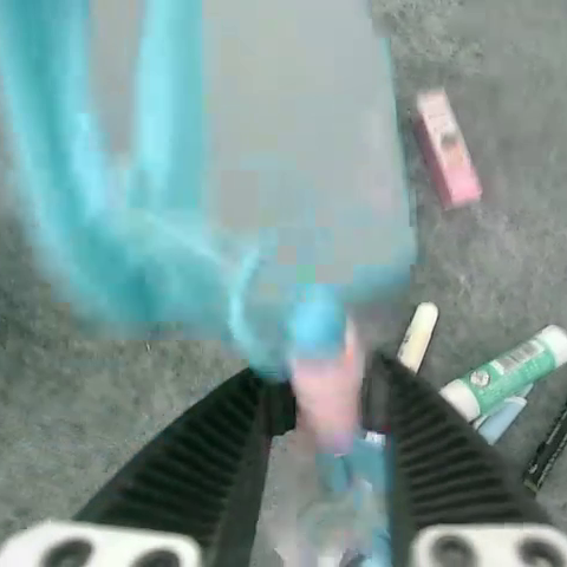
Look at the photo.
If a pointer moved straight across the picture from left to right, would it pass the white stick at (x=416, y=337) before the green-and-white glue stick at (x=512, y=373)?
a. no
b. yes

b. yes

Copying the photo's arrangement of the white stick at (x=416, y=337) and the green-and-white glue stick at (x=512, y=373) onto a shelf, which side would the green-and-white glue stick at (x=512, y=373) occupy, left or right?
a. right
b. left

a. right

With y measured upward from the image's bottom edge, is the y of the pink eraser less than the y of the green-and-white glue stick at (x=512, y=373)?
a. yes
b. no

b. no

